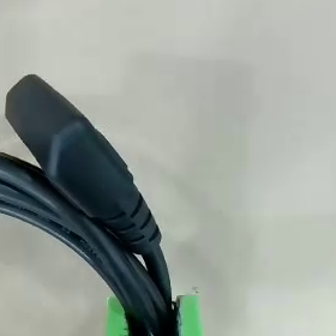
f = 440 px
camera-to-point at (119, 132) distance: 170 mm
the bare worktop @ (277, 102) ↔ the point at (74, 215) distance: 98 mm
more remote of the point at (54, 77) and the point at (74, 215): the point at (54, 77)
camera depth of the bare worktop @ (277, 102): 173 mm
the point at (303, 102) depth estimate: 174 mm
